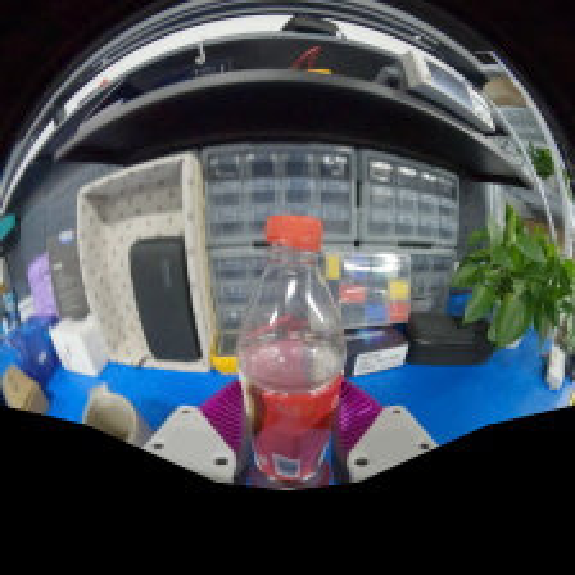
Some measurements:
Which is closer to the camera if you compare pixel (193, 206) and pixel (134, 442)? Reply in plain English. pixel (134, 442)
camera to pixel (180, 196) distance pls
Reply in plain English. Roughly 0.329 metres from the viewpoint.
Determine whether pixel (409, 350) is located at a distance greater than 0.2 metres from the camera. Yes.
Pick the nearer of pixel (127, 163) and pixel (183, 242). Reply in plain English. Going with pixel (183, 242).
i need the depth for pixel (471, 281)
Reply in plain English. Approximately 0.345 metres.
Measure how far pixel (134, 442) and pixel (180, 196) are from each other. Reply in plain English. It's about 0.360 metres.
